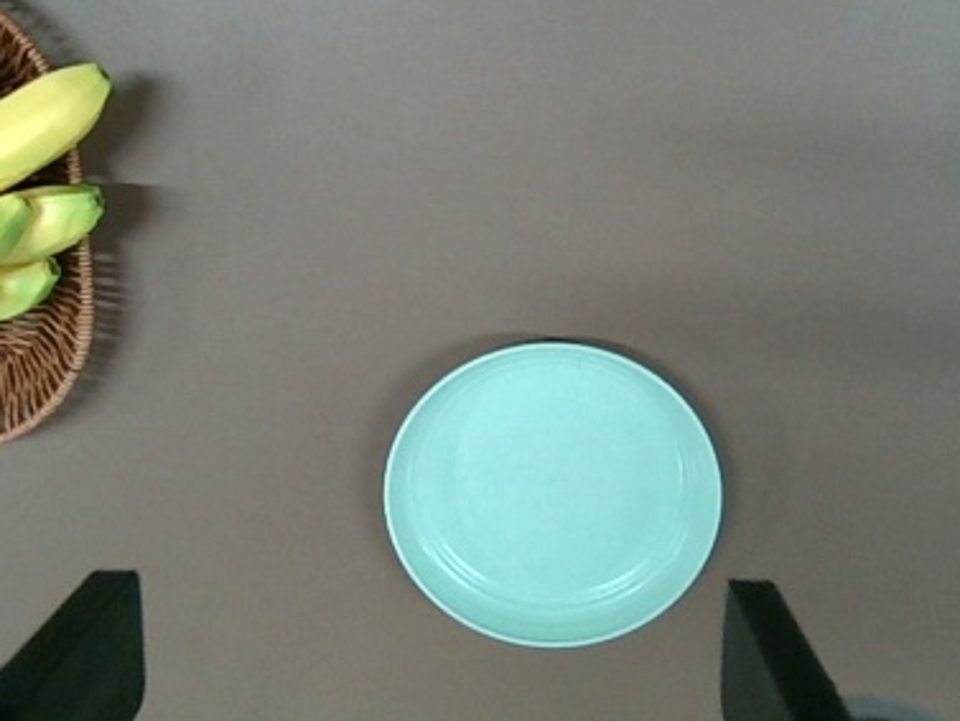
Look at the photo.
Input: Planning a pinch grasp: is the mint-green plate narrower than the 4 in finger gap?
(a) No
(b) Yes
Output: a
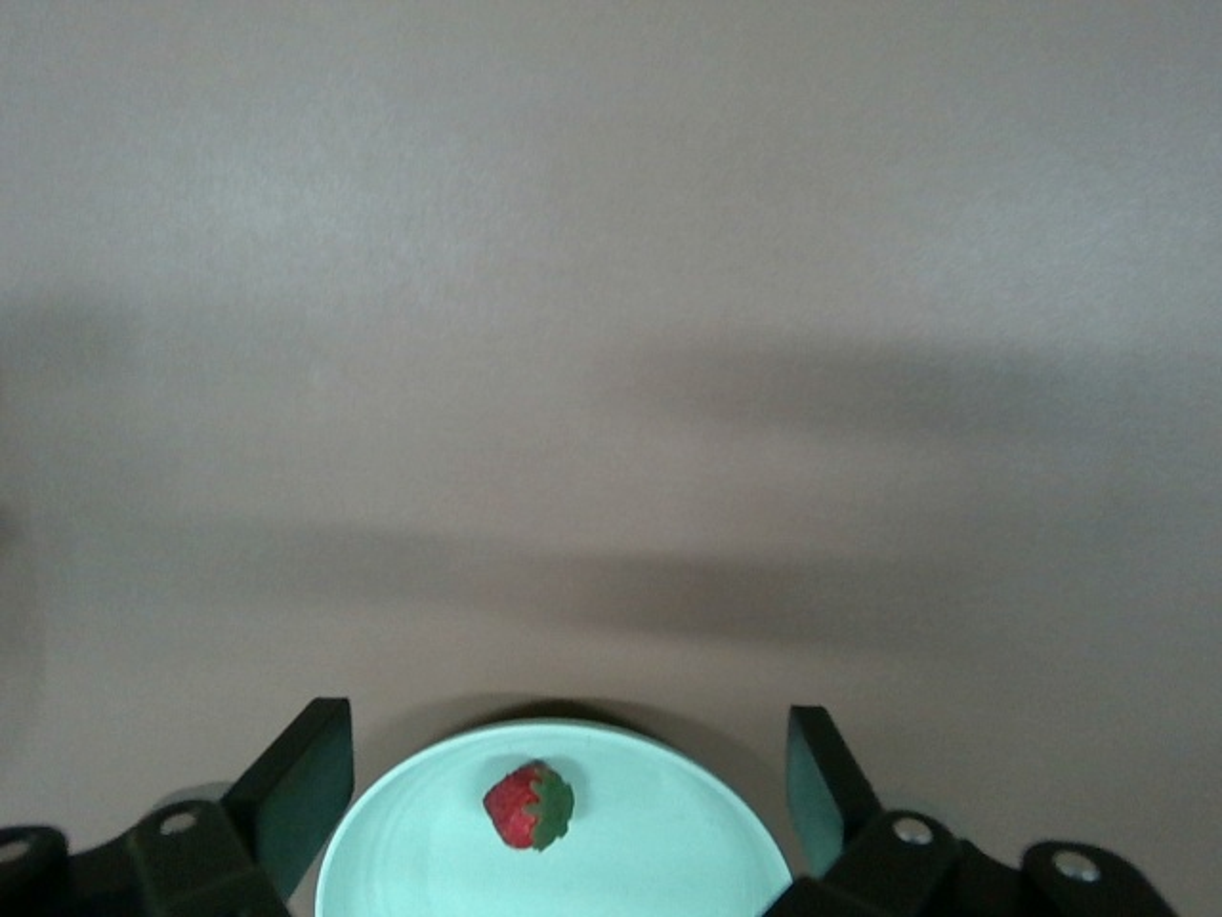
Input: Planning a pinch grasp: is the red strawberry narrower than the 2 in finger gap?
(a) Yes
(b) No
Output: a
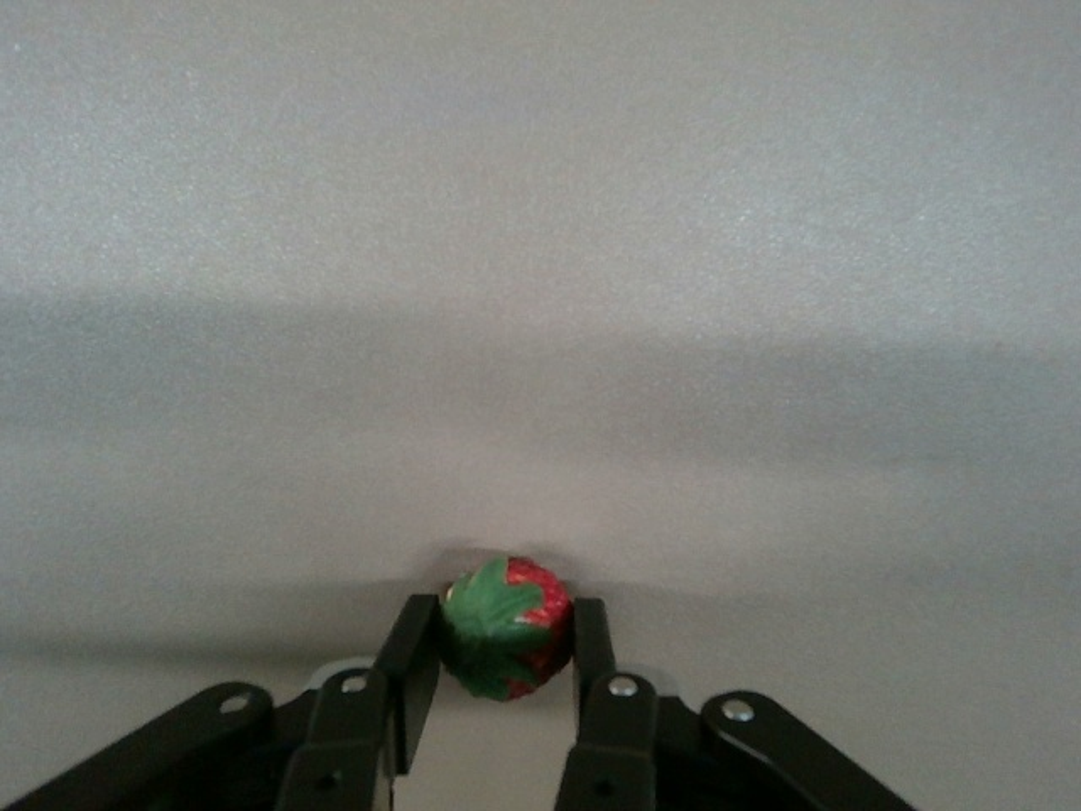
Input: Planning a pinch grasp: is the strawberry narrower than the 1.6 in finger gap?
(a) No
(b) Yes
Output: b
